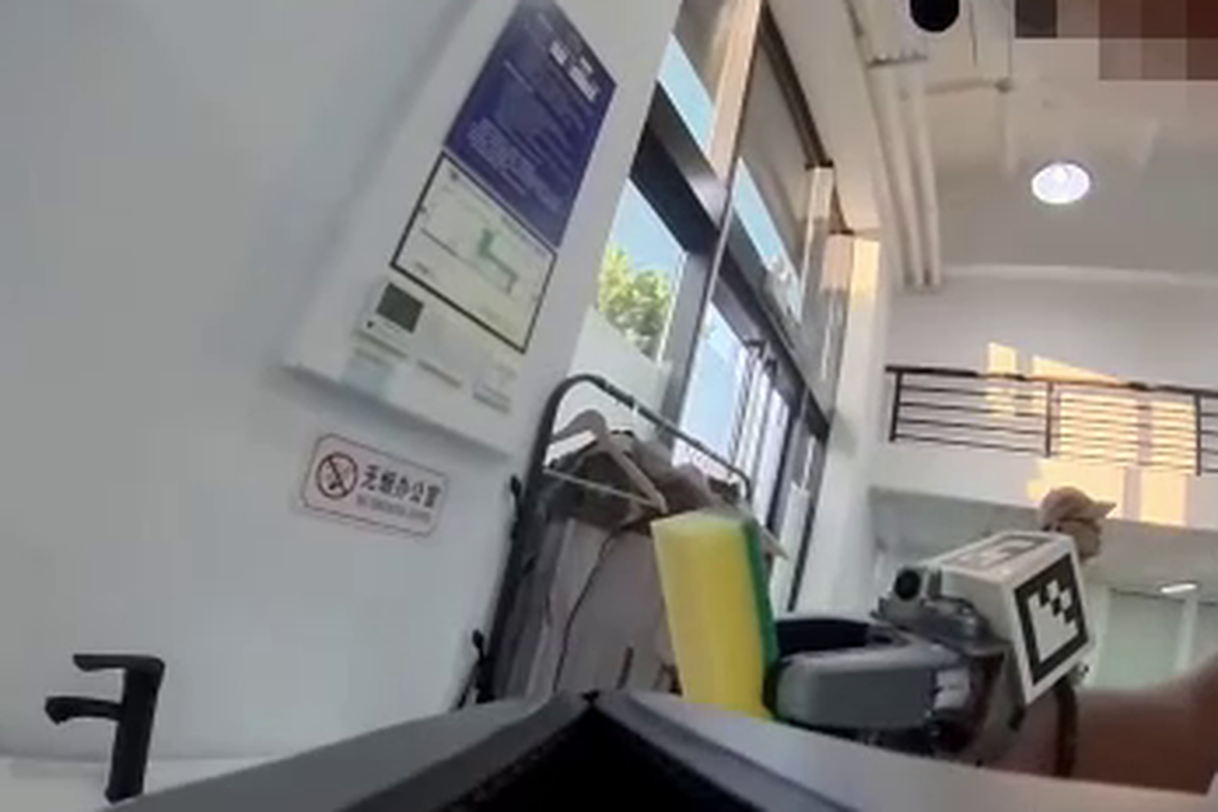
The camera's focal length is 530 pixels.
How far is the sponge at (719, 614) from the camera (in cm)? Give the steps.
Real span ≈ 4.7 cm
Edges: (666, 623), (773, 606)
Span in pixels = sqrt((773 - 666)^2 + (623 - 606)^2) = 108 px
Distance from the camera = focal length * real span / span in pixels = 530 * 4.7 / 108 = 23.1 cm
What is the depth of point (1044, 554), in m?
0.225
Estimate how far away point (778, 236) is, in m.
3.551
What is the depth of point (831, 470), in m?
4.223
